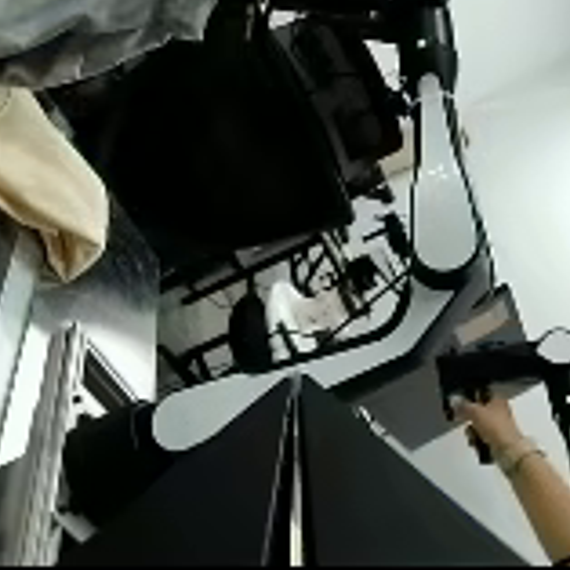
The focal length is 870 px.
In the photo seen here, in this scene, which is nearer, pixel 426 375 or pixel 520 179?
pixel 426 375

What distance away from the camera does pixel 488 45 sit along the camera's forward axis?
5198 mm

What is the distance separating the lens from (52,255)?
3.077ft

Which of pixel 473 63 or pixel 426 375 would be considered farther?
pixel 473 63

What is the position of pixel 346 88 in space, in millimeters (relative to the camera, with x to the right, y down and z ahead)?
(118, -376, 1665)

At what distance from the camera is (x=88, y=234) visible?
0.942 metres

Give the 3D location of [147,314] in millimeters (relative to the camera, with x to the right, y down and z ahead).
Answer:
(-181, 38, 1147)

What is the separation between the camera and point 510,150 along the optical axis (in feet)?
16.590

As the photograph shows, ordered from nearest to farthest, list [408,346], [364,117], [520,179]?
[408,346]
[364,117]
[520,179]

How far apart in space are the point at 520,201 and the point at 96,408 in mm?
4148

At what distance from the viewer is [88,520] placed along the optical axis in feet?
2.448

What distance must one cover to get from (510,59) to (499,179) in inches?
34.46

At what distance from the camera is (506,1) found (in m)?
5.058

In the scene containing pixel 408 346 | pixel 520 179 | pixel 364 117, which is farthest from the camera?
pixel 520 179

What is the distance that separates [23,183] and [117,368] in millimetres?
239

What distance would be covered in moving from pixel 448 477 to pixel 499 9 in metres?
2.835

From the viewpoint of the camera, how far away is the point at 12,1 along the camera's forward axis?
0.811 m

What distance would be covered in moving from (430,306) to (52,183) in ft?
1.419

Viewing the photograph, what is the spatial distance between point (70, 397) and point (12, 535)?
0.538 feet

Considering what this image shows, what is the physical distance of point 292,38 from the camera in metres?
1.649

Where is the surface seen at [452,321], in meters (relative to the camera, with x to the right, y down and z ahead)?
(0.140, 0.030, 0.729)

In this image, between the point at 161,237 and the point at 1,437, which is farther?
the point at 161,237

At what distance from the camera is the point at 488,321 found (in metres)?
1.762
